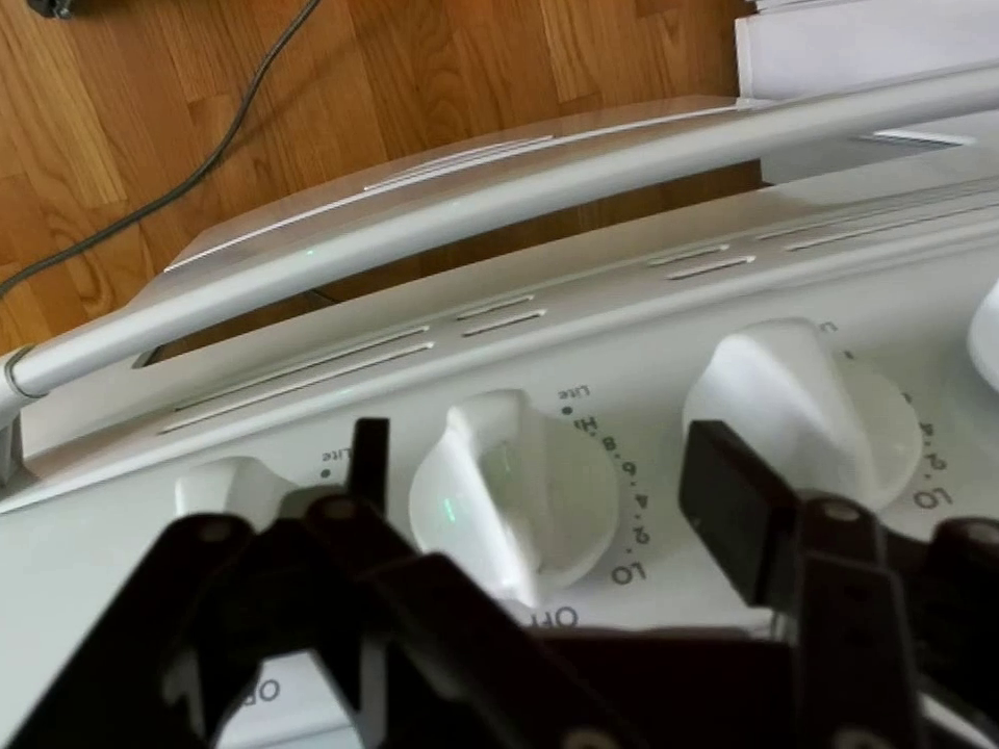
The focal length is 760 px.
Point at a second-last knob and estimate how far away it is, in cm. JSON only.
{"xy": [507, 499], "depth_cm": 17.0}
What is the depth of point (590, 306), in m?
0.275
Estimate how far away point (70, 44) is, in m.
0.962
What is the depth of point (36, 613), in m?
0.206
